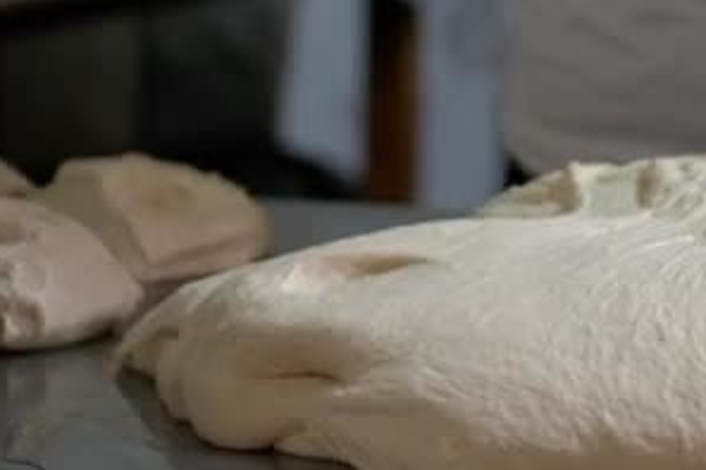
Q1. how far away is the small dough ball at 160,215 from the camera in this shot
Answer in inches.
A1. approx. 71.6 in

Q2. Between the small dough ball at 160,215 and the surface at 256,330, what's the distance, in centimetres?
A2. approx. 29.0 cm

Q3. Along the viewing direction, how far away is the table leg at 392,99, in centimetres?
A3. approx. 362.1 cm

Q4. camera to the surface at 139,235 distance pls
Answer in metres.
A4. approx. 1.795 m

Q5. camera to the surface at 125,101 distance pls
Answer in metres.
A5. approx. 3.648 m

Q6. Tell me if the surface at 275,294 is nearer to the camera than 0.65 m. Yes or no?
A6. no

